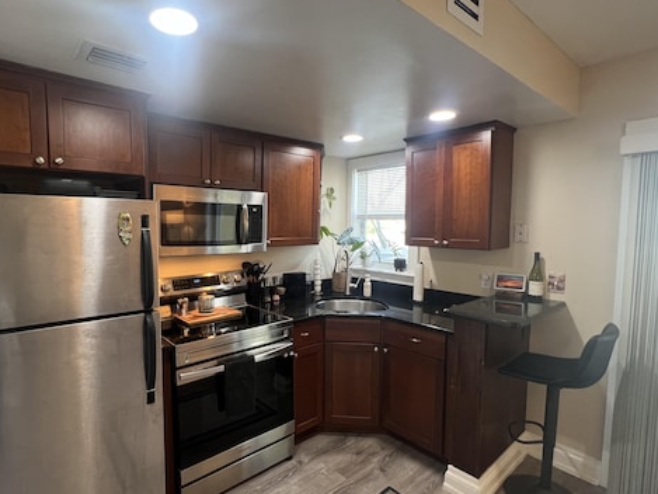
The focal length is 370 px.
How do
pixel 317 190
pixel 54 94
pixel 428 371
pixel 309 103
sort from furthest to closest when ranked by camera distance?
pixel 317 190, pixel 428 371, pixel 309 103, pixel 54 94

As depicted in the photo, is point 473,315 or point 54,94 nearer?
point 54,94

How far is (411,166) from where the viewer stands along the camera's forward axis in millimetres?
2896

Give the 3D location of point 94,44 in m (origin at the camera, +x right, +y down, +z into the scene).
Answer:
(-0.88, -0.76, 1.32)

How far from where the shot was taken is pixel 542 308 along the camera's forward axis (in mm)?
2390

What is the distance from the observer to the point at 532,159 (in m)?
2.64

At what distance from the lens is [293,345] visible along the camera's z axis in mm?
2485

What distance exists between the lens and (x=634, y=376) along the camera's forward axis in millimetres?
2246

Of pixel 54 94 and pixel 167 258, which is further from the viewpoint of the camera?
pixel 167 258

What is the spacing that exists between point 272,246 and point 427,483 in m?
1.83

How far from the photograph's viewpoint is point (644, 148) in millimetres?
2146

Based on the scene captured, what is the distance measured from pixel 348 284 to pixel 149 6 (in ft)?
8.76

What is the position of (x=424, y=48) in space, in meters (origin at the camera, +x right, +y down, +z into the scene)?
(0.35, -0.74, 1.44)

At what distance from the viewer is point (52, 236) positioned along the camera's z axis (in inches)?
55.8

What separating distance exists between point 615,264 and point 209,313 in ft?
8.21

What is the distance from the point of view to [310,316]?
2.59 metres

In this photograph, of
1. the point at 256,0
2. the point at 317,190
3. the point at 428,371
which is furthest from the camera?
the point at 317,190

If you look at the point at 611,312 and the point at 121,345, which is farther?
the point at 611,312

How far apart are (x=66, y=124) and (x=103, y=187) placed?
0.44 metres

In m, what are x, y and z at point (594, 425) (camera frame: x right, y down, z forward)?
(1.62, 1.11, 2.44)

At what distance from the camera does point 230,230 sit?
7.87 feet

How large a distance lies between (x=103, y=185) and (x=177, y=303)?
2.87ft

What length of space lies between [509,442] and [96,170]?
9.72 ft
